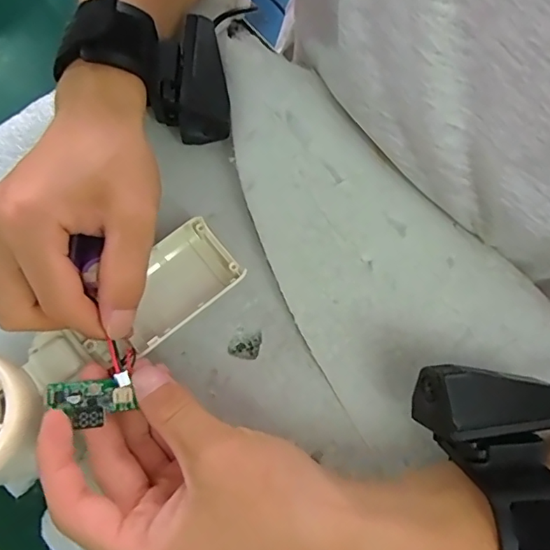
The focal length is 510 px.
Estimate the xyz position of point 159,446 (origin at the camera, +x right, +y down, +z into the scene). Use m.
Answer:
(-0.054, 0.080, 0.235)

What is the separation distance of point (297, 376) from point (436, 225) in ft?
0.382

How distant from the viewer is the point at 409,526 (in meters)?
0.193

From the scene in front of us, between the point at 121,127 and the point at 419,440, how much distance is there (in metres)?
0.213

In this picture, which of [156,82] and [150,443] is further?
[156,82]

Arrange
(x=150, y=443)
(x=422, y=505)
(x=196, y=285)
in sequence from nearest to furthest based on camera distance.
(x=422, y=505) < (x=150, y=443) < (x=196, y=285)

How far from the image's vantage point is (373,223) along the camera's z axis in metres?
0.277

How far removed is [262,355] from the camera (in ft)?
0.902

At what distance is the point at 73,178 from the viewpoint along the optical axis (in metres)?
0.212

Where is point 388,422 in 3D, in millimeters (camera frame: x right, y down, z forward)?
(59, 77, 264)

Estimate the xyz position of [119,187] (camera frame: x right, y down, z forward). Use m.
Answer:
(-0.068, -0.038, 0.220)

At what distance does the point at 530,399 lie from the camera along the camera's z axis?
0.228m

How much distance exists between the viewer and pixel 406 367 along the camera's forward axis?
0.882 ft

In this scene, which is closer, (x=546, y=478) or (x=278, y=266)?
(x=546, y=478)

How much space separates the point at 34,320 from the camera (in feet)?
0.731

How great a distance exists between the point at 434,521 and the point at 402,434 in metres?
0.066

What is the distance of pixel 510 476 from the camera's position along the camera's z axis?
211 mm

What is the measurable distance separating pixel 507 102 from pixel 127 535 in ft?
0.757

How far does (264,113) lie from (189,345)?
138 millimetres

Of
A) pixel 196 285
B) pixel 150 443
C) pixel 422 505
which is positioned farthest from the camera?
pixel 196 285

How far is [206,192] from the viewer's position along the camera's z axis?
297 millimetres

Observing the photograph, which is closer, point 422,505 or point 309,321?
point 422,505

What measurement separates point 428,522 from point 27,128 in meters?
0.294
